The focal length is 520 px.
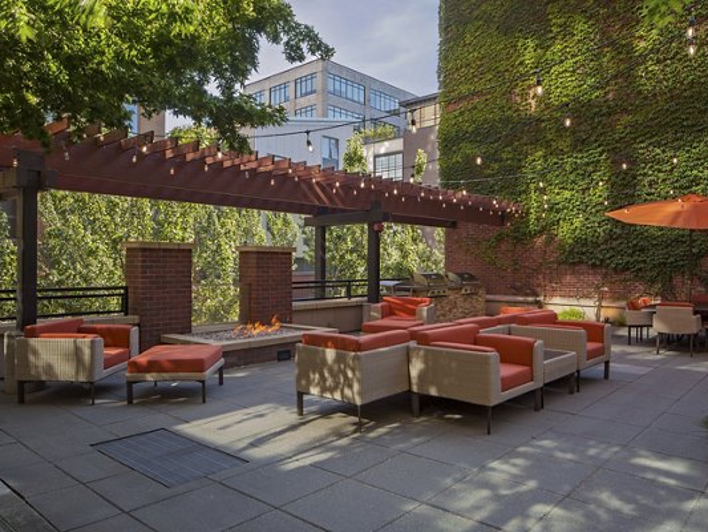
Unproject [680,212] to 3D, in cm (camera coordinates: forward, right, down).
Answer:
(935, 585, -96)

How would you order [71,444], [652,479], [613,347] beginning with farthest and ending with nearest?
1. [613,347]
2. [71,444]
3. [652,479]

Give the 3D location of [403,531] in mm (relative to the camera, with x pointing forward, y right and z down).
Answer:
(2854, 268, 1446)

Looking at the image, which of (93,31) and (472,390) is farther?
(472,390)

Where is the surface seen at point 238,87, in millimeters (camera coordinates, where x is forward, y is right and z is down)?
(9782, -2157, -3336)

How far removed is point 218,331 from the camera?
870 cm

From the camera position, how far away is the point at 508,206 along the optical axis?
1439 centimetres

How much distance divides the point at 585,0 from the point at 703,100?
4.19m

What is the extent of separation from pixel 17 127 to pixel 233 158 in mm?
4957

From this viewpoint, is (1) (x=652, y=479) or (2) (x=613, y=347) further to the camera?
(2) (x=613, y=347)

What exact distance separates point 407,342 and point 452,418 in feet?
2.83

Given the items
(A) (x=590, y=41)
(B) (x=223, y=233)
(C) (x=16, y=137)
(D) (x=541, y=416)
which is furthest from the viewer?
(B) (x=223, y=233)

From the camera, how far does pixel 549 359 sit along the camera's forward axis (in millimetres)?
5847

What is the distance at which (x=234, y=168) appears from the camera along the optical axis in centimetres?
877

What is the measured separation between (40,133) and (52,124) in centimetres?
322

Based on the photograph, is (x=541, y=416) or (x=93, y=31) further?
(x=541, y=416)

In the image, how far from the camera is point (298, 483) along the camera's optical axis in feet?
11.5

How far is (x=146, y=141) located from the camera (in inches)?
275

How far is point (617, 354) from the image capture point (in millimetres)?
8717

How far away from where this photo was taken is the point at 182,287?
8.24m

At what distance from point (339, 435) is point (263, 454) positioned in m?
0.75

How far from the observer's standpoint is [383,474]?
3.66m

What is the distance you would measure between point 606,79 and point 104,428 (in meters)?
13.9
